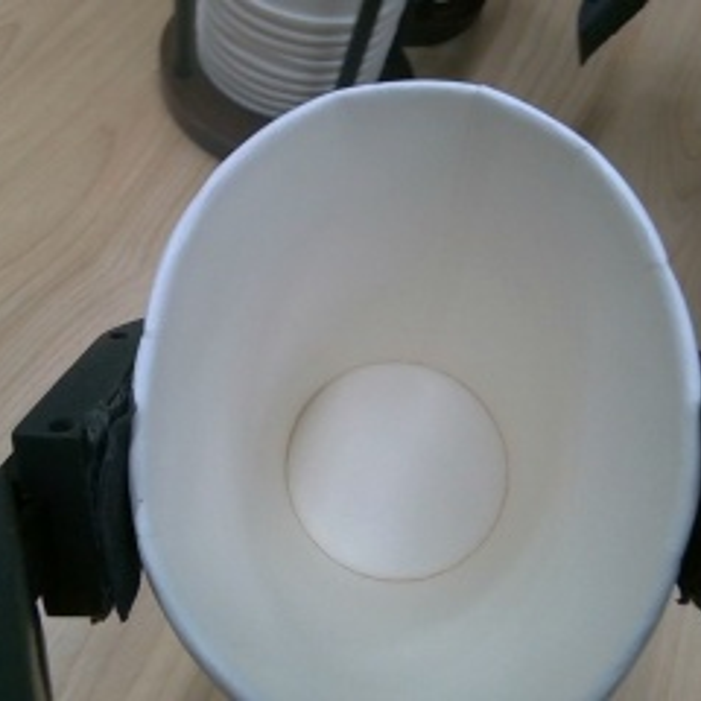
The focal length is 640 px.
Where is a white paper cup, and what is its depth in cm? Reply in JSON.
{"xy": [419, 375], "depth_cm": 13.9}
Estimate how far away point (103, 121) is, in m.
0.25
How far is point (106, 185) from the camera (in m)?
0.23
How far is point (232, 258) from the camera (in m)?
0.09
